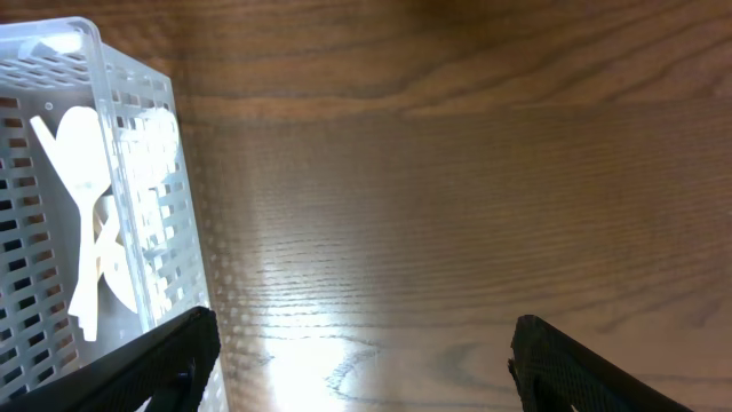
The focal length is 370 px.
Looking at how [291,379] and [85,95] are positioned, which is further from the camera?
[291,379]

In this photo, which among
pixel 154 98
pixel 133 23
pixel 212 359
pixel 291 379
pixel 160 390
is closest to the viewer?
pixel 160 390

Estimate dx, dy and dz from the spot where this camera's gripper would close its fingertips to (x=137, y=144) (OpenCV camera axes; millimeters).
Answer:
(-127, -69, 114)

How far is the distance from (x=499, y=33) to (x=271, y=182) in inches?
7.55

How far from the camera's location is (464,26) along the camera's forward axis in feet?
0.837

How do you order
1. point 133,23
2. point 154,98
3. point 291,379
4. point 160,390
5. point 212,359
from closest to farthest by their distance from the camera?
point 160,390, point 212,359, point 154,98, point 133,23, point 291,379

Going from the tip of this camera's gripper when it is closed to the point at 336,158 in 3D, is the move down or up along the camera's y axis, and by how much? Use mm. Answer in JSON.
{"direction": "up", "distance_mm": 68}

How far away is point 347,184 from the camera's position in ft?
0.894

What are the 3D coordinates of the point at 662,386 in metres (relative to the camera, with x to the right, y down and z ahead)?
(0.244, 0.148, 0.299)

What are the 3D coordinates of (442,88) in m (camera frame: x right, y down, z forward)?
(0.056, -0.082, 0.262)

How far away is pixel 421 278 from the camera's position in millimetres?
284

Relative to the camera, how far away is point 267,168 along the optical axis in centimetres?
27.0

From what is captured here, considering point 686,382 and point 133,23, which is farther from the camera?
point 686,382

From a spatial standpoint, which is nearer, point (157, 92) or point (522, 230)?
point (157, 92)

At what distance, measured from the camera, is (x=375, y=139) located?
0.267 metres

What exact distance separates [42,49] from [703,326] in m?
0.476

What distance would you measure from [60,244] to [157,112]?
0.430ft

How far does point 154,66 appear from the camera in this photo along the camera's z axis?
10.18 inches

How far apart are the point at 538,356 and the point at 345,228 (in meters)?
0.204

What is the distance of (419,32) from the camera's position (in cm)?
25.6

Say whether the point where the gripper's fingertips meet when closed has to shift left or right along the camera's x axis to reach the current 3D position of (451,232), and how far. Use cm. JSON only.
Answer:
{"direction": "right", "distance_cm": 6.7}

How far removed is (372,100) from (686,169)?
0.238m

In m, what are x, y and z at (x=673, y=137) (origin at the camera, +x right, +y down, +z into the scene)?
(0.227, -0.048, 0.268)

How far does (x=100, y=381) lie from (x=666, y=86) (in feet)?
1.142

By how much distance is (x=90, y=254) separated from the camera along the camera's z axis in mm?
264

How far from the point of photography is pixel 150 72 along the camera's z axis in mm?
230

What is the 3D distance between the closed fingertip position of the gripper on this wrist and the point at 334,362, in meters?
0.221
